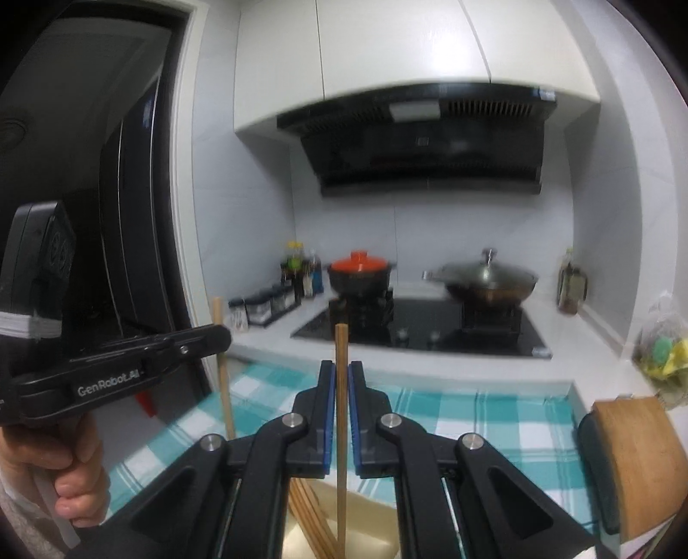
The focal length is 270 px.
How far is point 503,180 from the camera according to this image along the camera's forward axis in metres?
0.74

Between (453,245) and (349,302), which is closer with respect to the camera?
(349,302)

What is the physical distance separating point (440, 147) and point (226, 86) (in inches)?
32.20

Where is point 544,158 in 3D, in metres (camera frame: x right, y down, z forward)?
(0.805, -0.546, 0.695)

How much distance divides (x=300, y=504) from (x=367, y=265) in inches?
27.13

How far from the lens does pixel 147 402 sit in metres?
1.40

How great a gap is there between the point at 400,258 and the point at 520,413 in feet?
2.58

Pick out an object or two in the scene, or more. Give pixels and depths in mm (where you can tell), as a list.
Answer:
- dark fridge [129, 215]: 809 mm
- wooden chopping board [637, 456]
- black extractor hood [424, 142]: 740 mm
- black hob [424, 327]: 763 mm

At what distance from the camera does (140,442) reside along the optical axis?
118.6 cm

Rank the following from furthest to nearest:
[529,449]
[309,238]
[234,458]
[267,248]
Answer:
[309,238], [267,248], [529,449], [234,458]

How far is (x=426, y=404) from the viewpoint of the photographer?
51.6cm

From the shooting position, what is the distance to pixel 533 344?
56.4 centimetres

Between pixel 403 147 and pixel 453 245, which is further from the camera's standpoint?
pixel 453 245

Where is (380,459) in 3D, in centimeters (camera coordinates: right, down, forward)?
(1.2, 4.7, 6.6)

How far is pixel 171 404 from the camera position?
111.2 cm

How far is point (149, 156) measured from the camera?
651 millimetres

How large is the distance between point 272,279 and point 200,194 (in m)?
0.47

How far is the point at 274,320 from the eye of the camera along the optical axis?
3.037 ft
